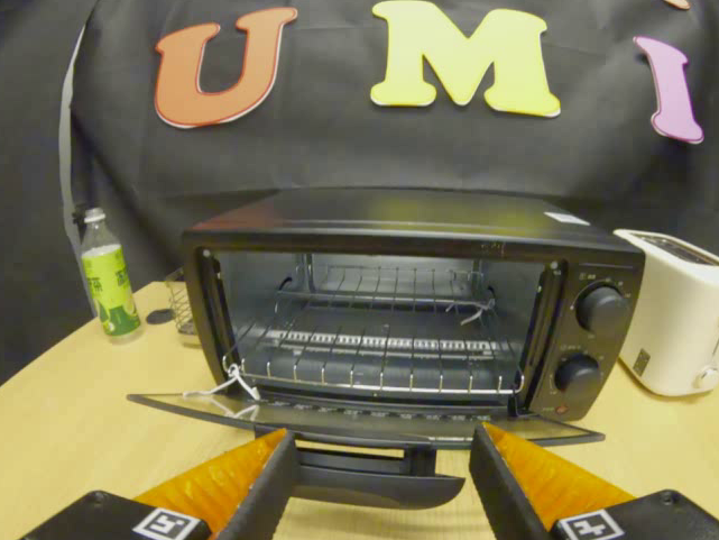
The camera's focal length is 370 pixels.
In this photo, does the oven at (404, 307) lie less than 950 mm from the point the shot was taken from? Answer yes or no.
yes
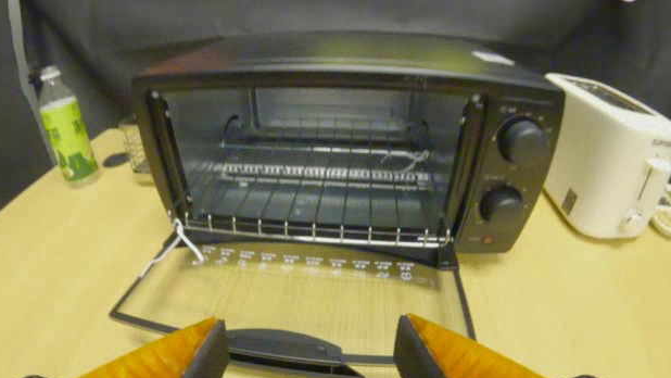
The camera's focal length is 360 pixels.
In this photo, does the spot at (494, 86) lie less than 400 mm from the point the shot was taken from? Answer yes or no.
yes
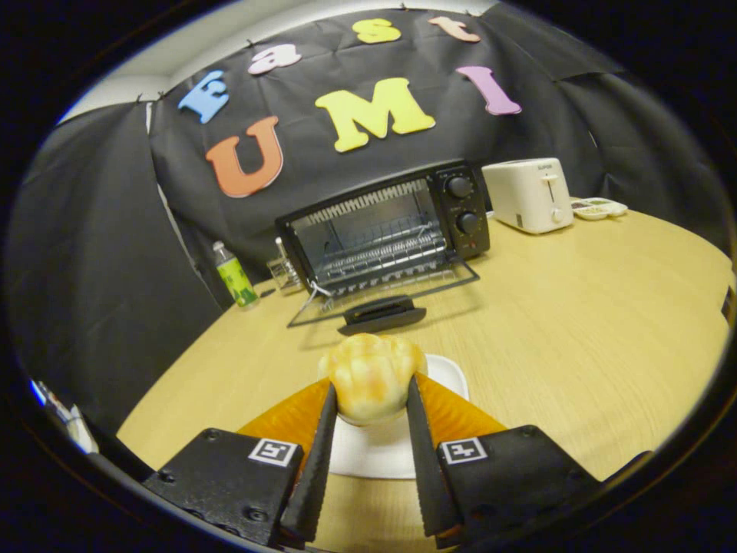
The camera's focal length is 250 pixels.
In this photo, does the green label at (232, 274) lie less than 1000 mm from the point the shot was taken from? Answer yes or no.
yes
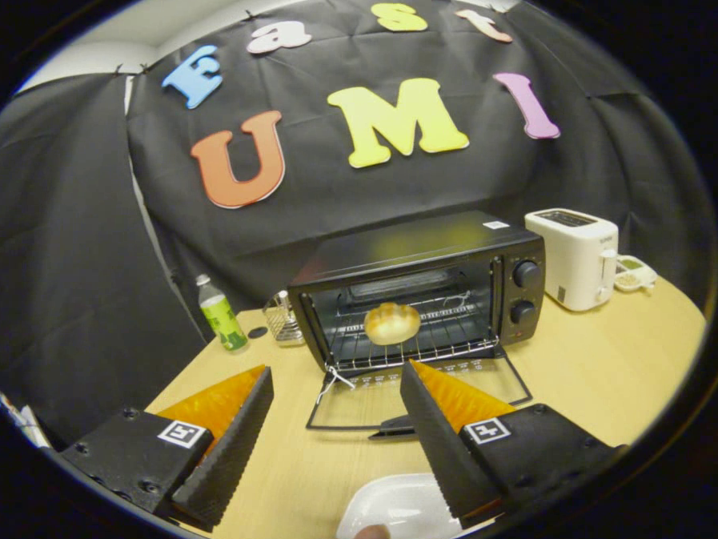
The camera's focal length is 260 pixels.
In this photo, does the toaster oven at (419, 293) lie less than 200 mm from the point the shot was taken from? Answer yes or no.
no
